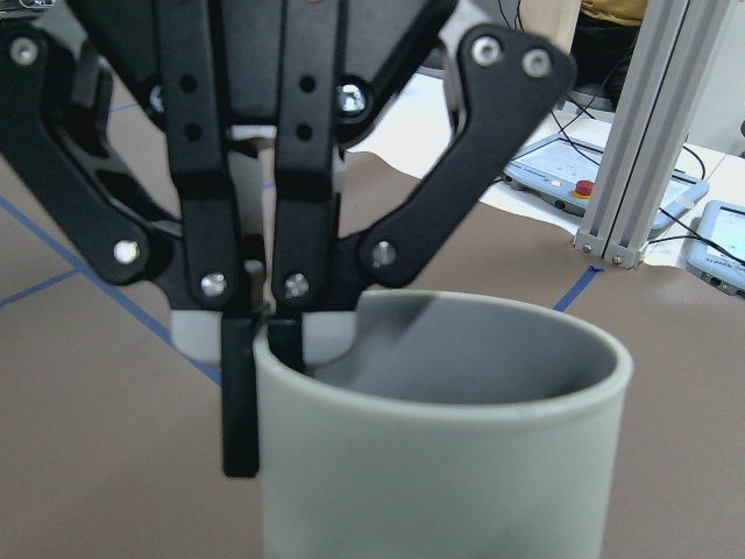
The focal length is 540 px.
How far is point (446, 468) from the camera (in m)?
0.099
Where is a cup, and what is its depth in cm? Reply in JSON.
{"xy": [459, 437], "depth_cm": 9.7}
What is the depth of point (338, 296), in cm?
12.0
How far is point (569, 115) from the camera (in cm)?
122.9
